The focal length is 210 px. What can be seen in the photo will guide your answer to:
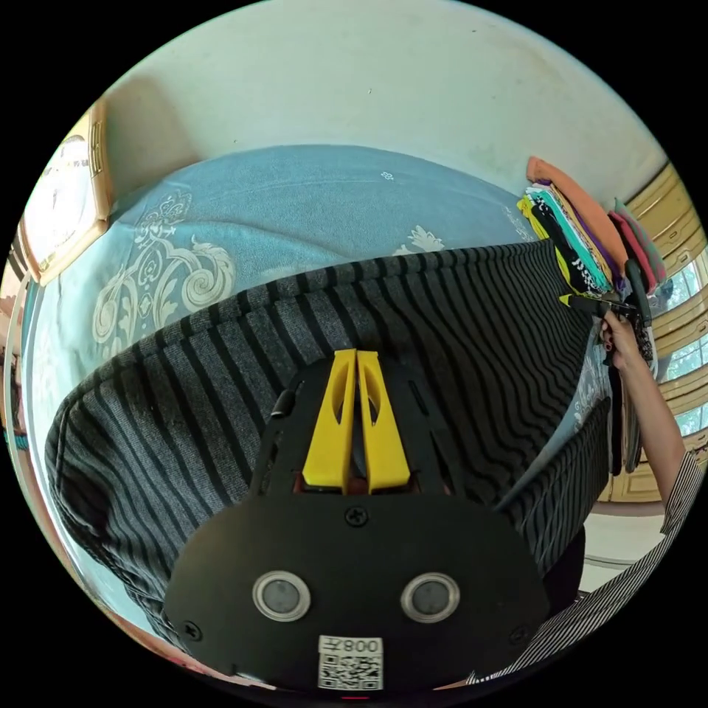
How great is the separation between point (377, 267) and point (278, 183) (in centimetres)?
22.1

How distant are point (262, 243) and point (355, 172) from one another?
0.764 ft

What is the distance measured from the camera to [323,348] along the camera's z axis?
0.179m

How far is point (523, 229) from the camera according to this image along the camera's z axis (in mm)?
408

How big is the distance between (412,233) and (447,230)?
0.267ft

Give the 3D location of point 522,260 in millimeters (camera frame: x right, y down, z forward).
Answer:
(354, -213, 333)

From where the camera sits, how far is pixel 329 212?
24.0 centimetres

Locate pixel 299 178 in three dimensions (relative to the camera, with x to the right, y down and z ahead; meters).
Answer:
(-0.091, -0.284, 0.245)

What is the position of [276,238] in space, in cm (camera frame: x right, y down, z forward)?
(-9.6, -14.4, 21.3)

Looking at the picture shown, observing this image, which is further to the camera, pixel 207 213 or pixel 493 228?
pixel 493 228

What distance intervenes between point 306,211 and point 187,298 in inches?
7.26

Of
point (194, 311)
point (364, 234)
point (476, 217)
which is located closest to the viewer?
point (194, 311)

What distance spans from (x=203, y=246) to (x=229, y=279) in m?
0.070

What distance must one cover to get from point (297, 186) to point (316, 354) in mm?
267

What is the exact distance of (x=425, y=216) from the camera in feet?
0.942

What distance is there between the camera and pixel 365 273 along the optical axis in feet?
0.678

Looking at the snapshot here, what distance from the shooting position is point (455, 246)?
0.287 meters

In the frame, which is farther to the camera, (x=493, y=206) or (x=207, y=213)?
(x=493, y=206)

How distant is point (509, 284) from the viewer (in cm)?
28.8

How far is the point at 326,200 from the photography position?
245mm

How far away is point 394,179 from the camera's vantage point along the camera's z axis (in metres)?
0.296

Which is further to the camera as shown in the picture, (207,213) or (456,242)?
(456,242)

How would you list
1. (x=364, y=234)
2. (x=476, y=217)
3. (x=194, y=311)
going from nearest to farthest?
1. (x=194, y=311)
2. (x=364, y=234)
3. (x=476, y=217)
